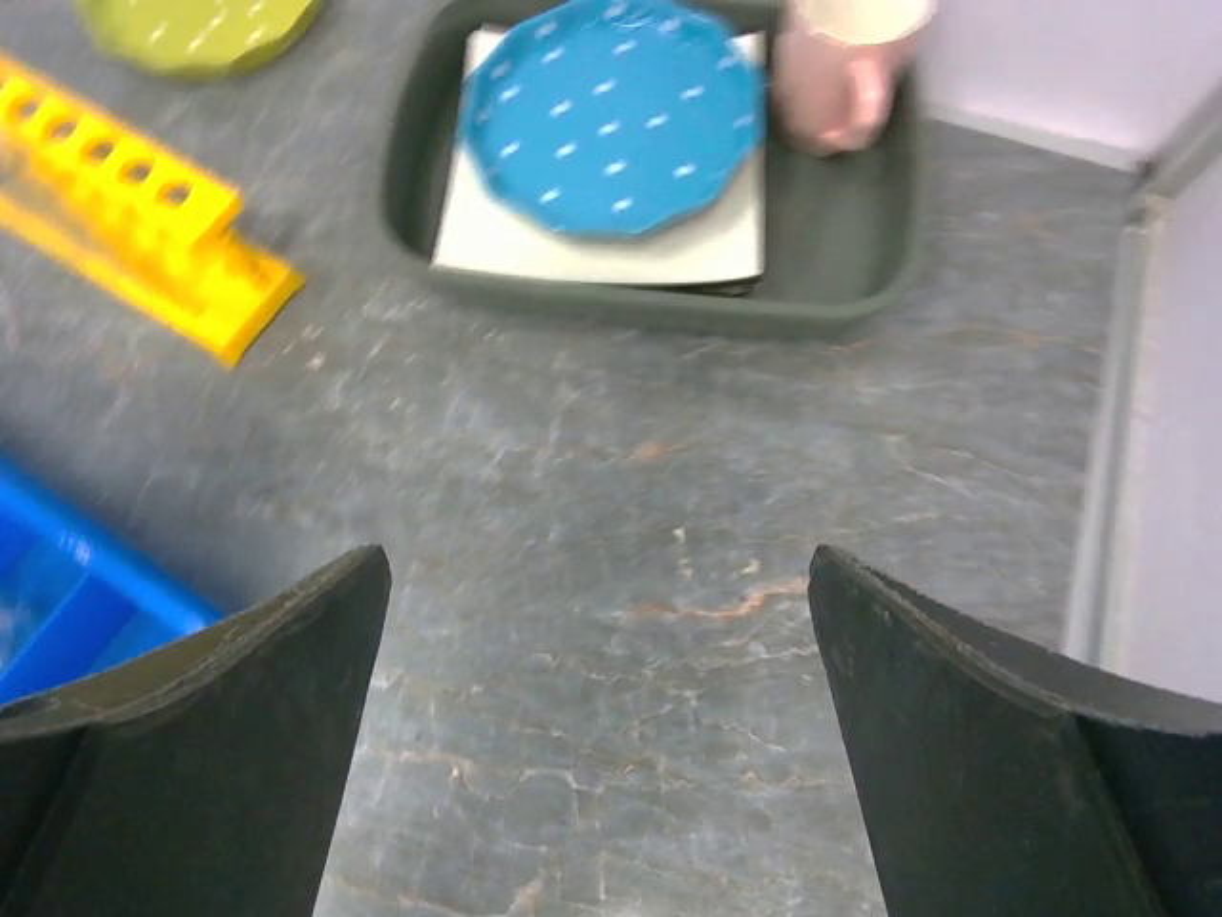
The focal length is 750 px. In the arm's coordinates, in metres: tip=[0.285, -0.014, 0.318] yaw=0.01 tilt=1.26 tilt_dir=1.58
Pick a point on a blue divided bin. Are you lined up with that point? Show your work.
Blue divided bin: at (86, 602)
Going straight down, the gripper lands at: (609, 701)
Error right in the image ~ -0.285 m
Error up in the image ~ 0.050 m
Image right, in the arm's axes = (cos(yaw), sin(yaw)) = (cos(0.01), sin(0.01)) = (1.000, 0.010)
Image up, in the arm's axes = (-sin(yaw), cos(yaw)) = (-0.010, 1.000)
Move = error right * image right + error up * image up = -0.285 * (1.000, 0.010) + 0.050 * (-0.010, 1.000) = (-0.285, 0.047) m
New position = tip + move = (0.285, -0.014) + (-0.285, 0.047) = (0.000, 0.033) m
Distance to move = sqrt((-0.285)**2 + 0.047**2) = 0.289 m
Lined up (within 0.02 m)? 0.289 >= 0.02, so no
